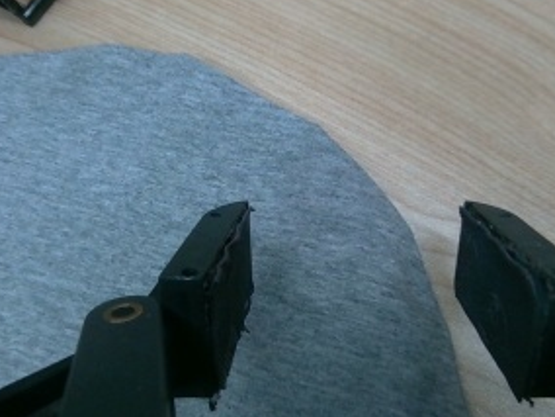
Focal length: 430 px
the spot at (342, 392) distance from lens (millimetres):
104
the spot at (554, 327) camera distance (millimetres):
63
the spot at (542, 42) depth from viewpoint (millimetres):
127
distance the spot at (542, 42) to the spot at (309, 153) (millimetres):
84
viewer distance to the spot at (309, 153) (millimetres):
122
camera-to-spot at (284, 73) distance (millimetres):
138
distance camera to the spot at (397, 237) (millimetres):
113
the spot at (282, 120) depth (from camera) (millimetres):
126
